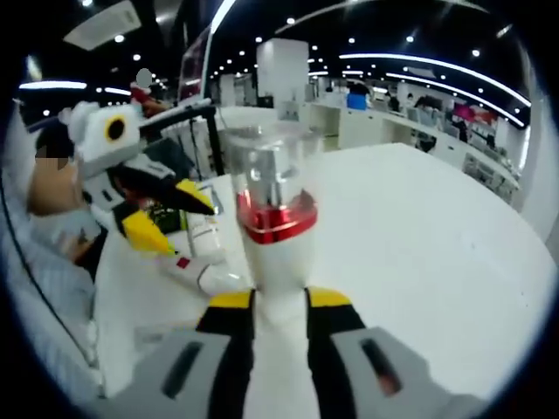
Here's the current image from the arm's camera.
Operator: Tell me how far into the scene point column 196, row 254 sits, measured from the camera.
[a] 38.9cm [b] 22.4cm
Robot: [b]
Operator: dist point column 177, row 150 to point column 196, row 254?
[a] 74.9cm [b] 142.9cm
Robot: [b]
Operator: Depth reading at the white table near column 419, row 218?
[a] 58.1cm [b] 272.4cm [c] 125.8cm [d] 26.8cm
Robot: [d]
